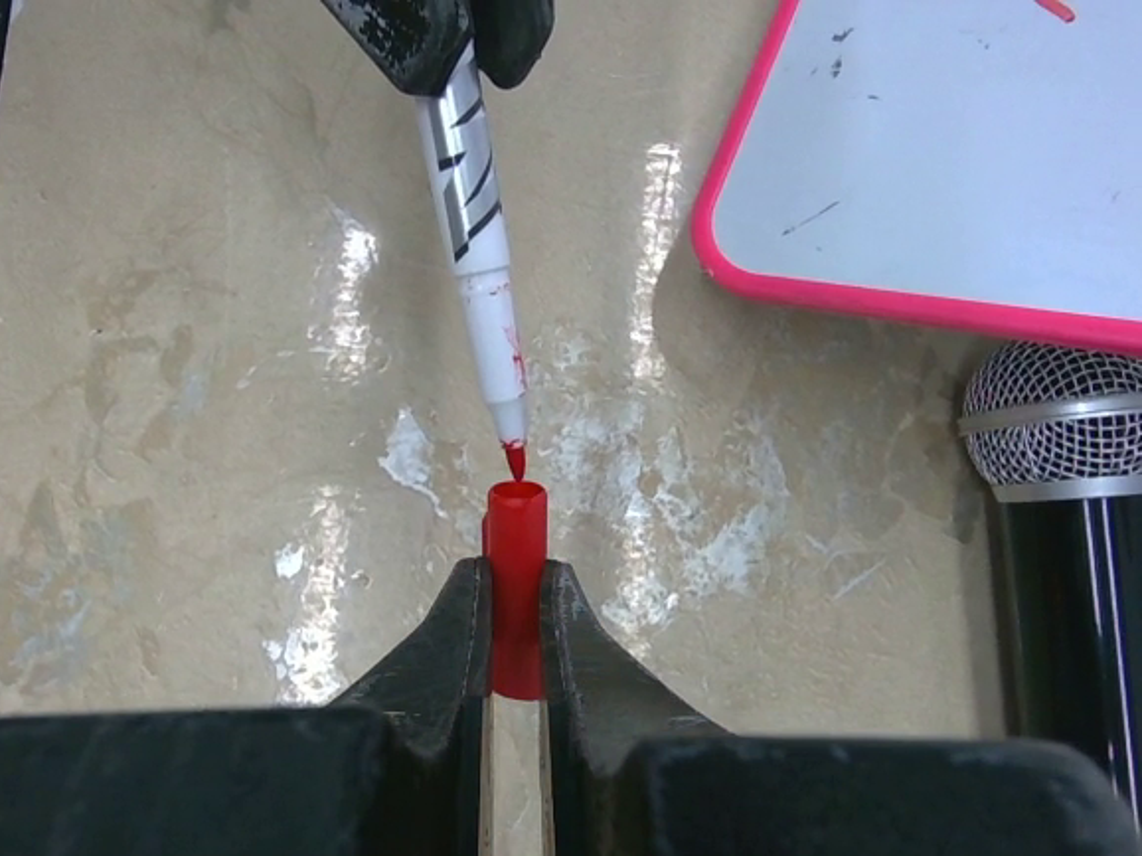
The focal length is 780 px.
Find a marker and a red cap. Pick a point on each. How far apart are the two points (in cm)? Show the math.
Marker: at (463, 188), depth ≈ 11.4 cm
Red cap: at (516, 524), depth ≈ 13.7 cm
Offset across the image ≈ 5.1 cm
Depth offset = 13.7 − 11.4 = 2.3 cm
Total distance = √(offset across the image² + depth offset²) = √(5.1² + 2.3²) = 5.6 cm
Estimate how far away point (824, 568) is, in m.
0.23
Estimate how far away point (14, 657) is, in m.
0.23
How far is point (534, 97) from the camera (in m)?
0.24
